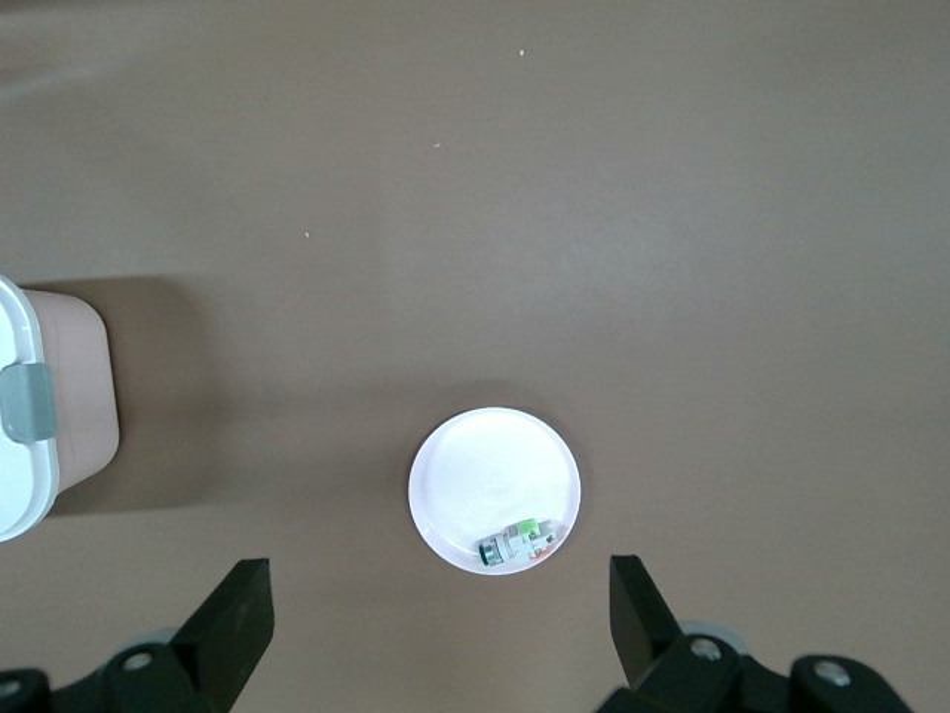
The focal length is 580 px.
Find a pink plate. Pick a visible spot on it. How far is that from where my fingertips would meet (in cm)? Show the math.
Where the fingertips would meet: at (440, 568), depth ≈ 16.4 cm
Pink plate: at (475, 470), depth ≈ 62.4 cm
Forward = object depth - fingertip depth = 62.4 - 16.4 = 46.0 cm
Right of the fingertips ≈ 0.8 cm
Down from the fingertips ≈ 6.1 cm
Distance = sqrt(forward^2 + right^2 + down^2) = sqrt(46.0^2 + 0.8^2 + 6.1^2) = 46.4 cm
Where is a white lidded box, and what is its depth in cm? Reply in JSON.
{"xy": [24, 447], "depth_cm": 47.6}
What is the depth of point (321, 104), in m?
0.598
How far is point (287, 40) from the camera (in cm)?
59.3
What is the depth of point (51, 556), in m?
0.644
